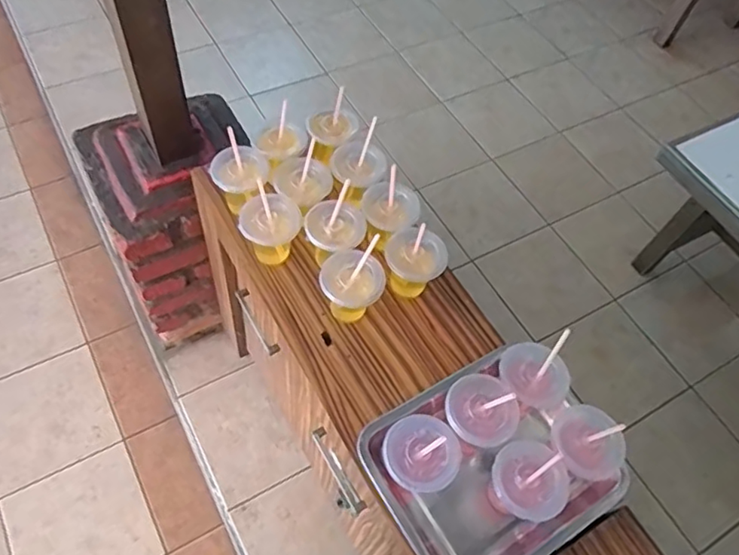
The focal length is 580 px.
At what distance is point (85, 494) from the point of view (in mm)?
1323

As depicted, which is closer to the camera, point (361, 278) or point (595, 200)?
point (361, 278)

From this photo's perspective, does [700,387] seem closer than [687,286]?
Yes

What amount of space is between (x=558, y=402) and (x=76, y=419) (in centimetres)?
119.5

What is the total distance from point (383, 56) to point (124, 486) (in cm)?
158.8

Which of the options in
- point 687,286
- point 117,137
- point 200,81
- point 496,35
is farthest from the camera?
point 496,35

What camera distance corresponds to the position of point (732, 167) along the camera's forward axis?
4.387 ft

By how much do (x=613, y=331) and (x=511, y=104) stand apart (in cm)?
87.9

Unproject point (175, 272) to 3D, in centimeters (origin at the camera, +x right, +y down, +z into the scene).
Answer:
(-41.4, -1.0, 123.1)

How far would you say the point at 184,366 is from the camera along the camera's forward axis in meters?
1.432

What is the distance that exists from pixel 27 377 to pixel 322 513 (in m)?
0.840

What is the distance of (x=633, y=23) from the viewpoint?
225.8 centimetres

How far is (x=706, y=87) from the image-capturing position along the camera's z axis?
2.104 m

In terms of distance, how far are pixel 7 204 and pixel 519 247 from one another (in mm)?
1545

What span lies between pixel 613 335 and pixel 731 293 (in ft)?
1.325

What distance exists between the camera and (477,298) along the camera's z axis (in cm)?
165.4

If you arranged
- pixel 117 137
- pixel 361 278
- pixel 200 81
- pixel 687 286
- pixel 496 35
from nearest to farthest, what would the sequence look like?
pixel 361 278, pixel 117 137, pixel 687 286, pixel 200 81, pixel 496 35

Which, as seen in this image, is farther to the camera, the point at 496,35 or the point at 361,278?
the point at 496,35

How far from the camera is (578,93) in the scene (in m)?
2.086

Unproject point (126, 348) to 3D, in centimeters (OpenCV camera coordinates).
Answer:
(-64.8, 19.0, 153.7)

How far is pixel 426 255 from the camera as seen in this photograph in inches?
34.02

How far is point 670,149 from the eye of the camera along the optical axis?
1.411m

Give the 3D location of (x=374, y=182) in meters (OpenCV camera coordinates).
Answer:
(0.008, -0.153, 0.936)
